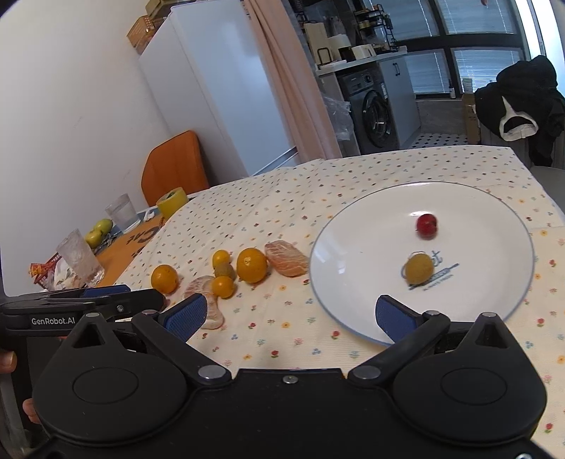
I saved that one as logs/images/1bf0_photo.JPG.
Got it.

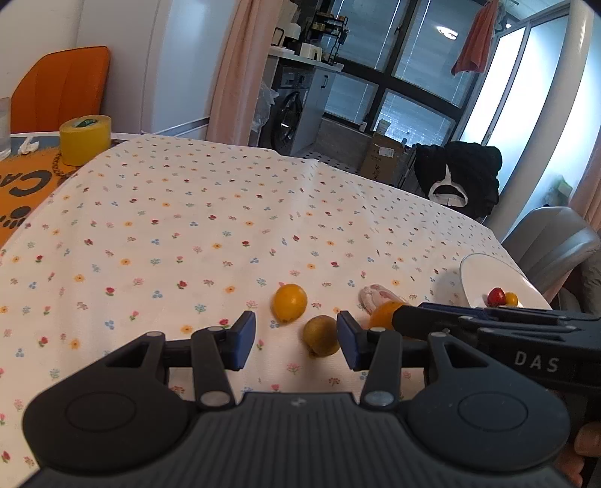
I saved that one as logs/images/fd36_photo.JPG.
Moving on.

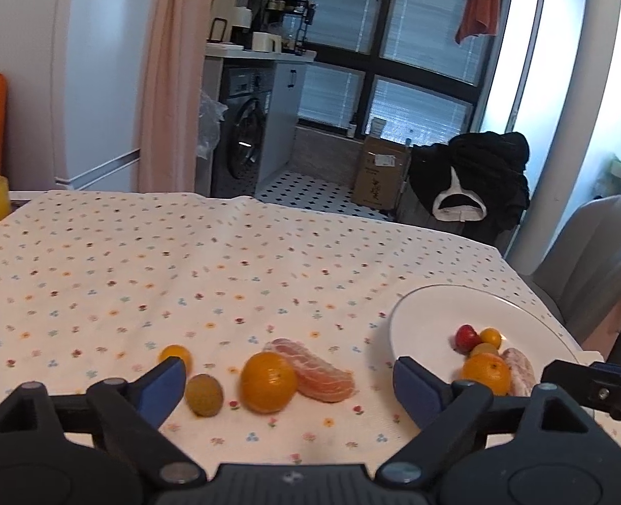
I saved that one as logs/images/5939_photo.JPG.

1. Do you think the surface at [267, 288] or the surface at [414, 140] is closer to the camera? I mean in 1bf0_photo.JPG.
The surface at [267, 288] is closer.
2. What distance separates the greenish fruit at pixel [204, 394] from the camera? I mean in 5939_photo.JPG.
Maybe 8.5in.
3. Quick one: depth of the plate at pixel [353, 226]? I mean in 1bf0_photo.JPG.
The camera is 10.9in from the plate at pixel [353, 226].
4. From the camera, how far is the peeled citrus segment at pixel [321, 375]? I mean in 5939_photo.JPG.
The camera is 9.8in from the peeled citrus segment at pixel [321, 375].
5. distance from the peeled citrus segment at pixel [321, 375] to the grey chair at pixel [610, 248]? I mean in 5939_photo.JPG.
They're about 42.6in apart.
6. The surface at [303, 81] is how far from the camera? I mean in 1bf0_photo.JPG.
About 44.3in from the camera.
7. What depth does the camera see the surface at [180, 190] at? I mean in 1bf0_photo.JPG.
Estimated at 23.9in.
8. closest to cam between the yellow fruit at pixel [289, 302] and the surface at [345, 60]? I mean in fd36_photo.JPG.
Closer: the yellow fruit at pixel [289, 302]
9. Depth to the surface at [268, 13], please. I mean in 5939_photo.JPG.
94.1in, roughly.
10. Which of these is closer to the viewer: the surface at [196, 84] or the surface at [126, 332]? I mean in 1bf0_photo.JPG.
The surface at [126, 332] is closer to the camera.
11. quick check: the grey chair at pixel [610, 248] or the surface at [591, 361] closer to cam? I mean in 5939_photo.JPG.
the surface at [591, 361]
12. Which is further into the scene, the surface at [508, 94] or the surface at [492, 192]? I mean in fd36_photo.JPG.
The farther one is the surface at [508, 94].
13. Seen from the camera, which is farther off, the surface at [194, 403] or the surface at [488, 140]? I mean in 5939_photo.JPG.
I think the surface at [488, 140].
